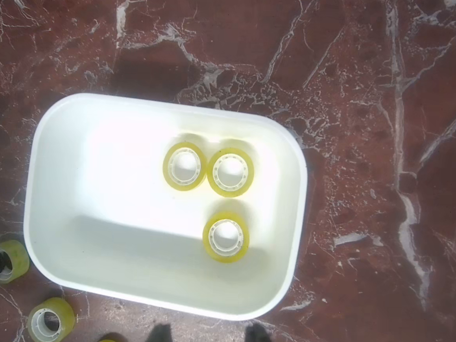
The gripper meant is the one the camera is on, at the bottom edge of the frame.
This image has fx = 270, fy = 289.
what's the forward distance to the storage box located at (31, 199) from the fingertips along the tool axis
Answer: 149 mm or so.
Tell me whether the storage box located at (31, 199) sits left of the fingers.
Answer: Yep.
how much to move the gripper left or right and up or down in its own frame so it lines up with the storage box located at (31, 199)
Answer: The gripper should go 162 mm to the left and 31 mm down.
